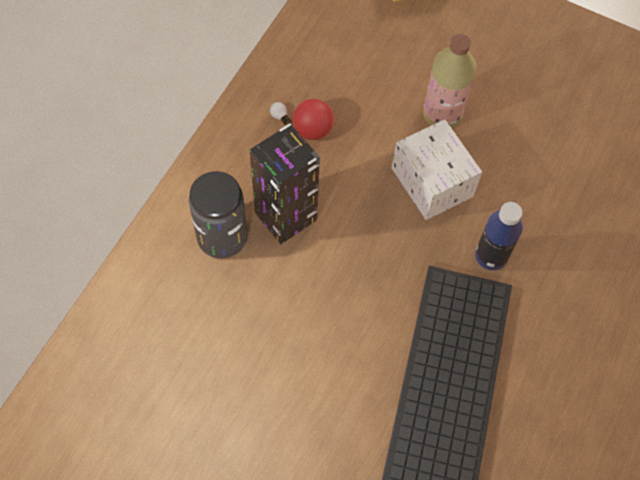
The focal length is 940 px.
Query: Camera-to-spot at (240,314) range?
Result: 4.6 feet.
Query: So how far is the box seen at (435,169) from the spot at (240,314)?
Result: 1.2 feet.
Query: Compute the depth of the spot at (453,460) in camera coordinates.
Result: 4.3 feet.
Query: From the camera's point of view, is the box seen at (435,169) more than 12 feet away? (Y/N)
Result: N.
